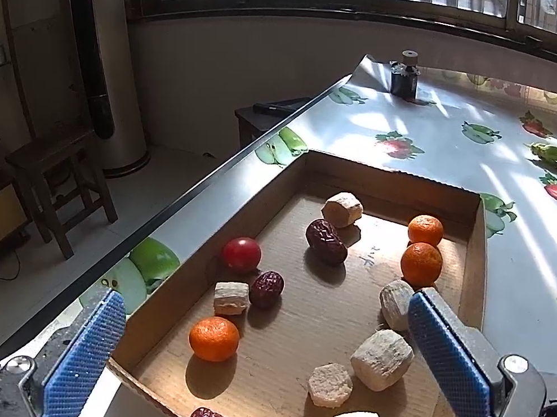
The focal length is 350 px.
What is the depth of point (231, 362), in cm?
21.1
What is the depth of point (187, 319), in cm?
24.2
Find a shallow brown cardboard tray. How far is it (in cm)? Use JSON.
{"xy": [326, 314], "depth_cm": 24.2}
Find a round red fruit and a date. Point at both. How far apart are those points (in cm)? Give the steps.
Round red fruit: at (241, 253), depth ≈ 26.9 cm
Date: at (329, 248), depth ≈ 27.5 cm
Difference in the image plane ≈ 7.1 cm
Depth difference = 27.5 - 26.9 = 0.6 cm
Straight-line distance = sqrt(difference in the image plane^2 + depth difference^2) = sqrt(7.1^2 + 0.6^2) = 7.1 cm
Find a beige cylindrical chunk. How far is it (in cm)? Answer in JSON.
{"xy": [342, 210], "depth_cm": 31.1}
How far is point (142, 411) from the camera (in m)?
0.178
